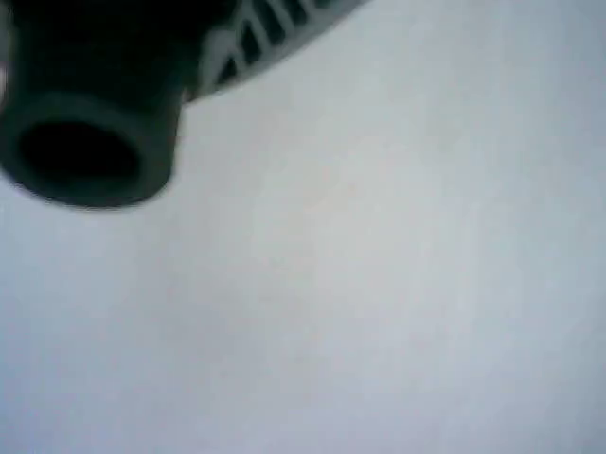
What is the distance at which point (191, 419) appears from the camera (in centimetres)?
24.7

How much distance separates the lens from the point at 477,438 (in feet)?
0.653

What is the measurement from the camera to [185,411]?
0.249 metres

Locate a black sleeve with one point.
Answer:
(91, 142)
